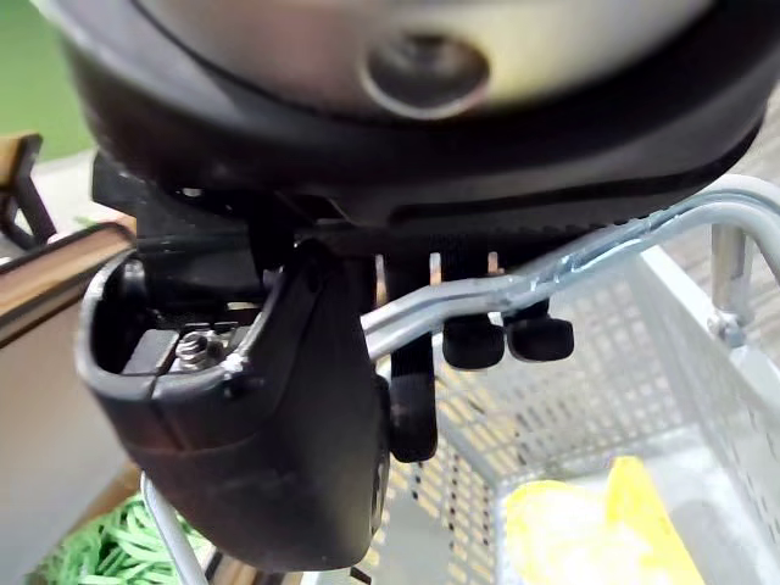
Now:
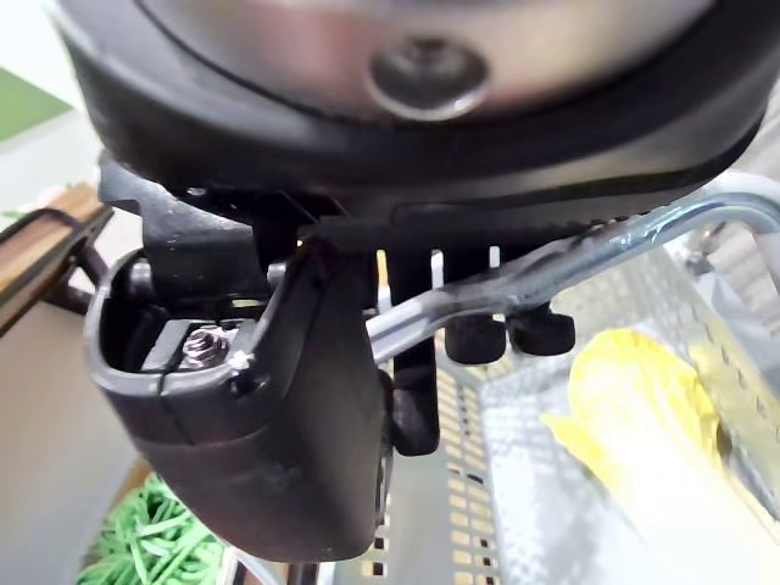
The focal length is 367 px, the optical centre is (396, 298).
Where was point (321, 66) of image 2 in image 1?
moved
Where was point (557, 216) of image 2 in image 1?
on the gripper
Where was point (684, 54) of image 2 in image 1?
on the gripper
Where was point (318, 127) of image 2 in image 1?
moved
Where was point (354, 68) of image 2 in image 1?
moved
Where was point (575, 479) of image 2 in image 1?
out of view
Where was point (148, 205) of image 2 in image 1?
moved
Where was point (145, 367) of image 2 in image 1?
on the gripper
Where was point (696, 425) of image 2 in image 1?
out of view
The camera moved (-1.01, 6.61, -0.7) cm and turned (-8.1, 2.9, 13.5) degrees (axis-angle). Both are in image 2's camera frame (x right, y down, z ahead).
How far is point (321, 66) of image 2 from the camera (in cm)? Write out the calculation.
Same point in image 1: it moved, so can't triangulate
Depth by eye ≈ 4.2 cm
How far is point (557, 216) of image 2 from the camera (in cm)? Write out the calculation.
Same point in image 1: it moves with the camera, so can't triangulate
Depth by eye ≈ 6.1 cm
